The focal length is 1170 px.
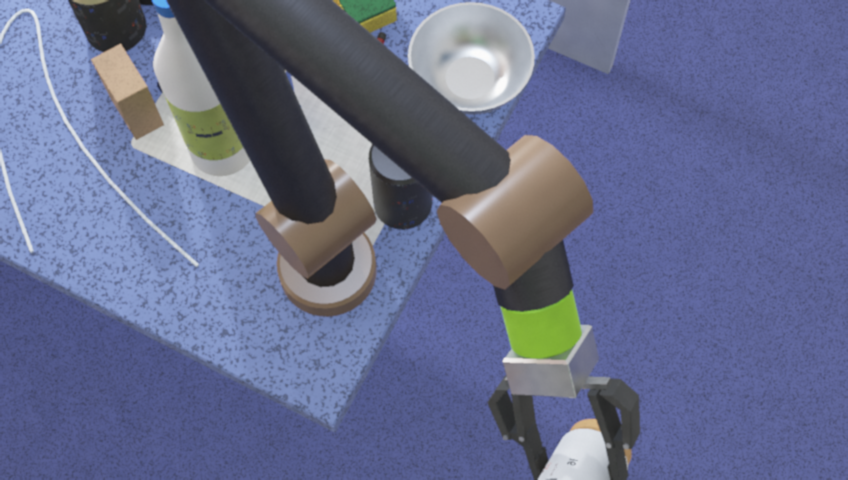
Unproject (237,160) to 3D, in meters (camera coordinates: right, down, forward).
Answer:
(-0.209, -0.089, 1.310)

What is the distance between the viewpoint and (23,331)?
1.900m

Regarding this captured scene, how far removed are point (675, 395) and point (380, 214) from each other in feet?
2.531

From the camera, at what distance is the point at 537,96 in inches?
81.23

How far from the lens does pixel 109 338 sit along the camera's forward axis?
1.894 metres

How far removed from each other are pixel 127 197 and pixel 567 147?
3.027 feet

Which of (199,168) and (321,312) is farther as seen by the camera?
(199,168)

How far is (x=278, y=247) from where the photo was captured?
1158 millimetres

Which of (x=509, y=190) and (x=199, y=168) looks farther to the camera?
(x=199, y=168)

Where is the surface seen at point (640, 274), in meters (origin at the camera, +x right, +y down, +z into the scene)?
(0.358, 0.057, 1.930)

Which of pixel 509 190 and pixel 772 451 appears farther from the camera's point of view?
pixel 772 451

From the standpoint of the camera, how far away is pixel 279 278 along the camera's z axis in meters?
1.246

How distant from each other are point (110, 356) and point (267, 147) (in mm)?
976

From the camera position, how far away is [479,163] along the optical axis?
857mm

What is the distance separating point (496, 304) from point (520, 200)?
107.2 centimetres

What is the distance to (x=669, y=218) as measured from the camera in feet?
6.462

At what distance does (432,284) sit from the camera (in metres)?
1.926
